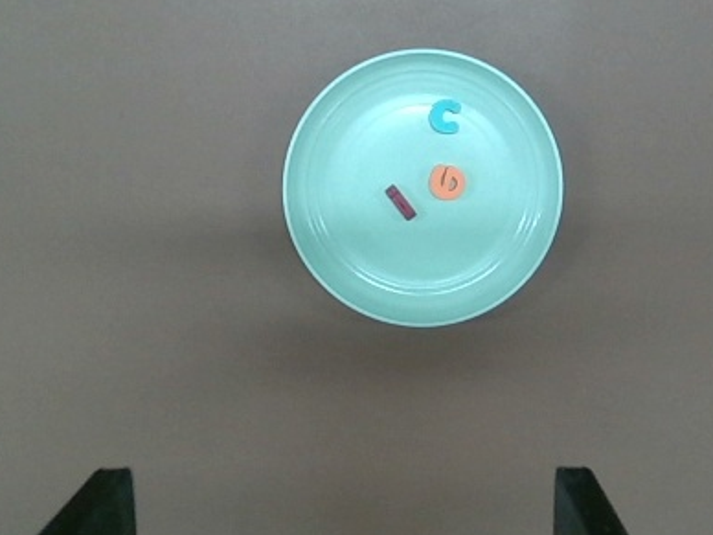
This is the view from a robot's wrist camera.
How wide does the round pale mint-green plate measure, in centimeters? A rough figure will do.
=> 20
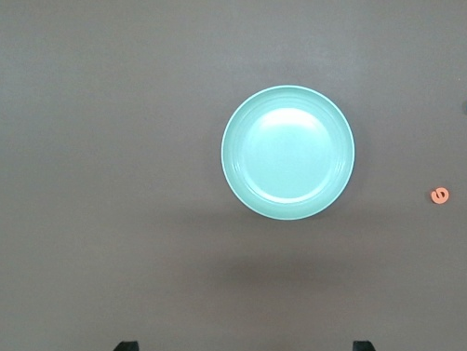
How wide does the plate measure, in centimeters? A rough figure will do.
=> 20
